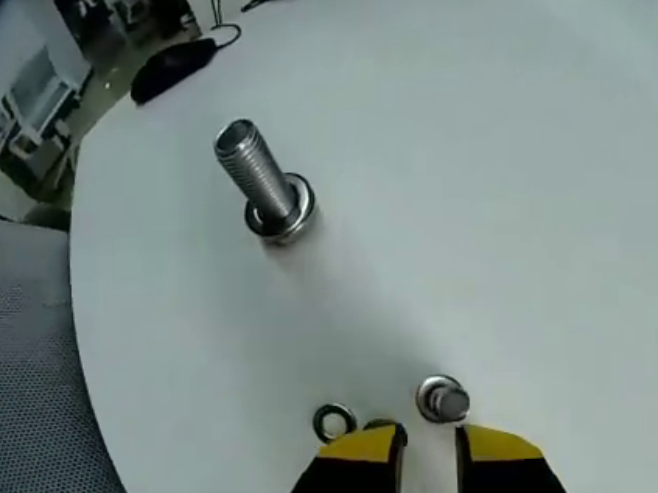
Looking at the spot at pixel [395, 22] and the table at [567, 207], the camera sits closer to the table at [567, 207].
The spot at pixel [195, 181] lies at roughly 0.221 m from the camera.
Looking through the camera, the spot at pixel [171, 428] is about 0.152 m away.
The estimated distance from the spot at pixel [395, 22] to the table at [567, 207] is 0.242 m.
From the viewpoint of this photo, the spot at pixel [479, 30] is 0.234 m away.
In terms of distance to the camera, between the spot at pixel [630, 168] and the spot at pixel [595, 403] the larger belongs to the spot at pixel [630, 168].
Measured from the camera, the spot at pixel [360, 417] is 0.130 m away.
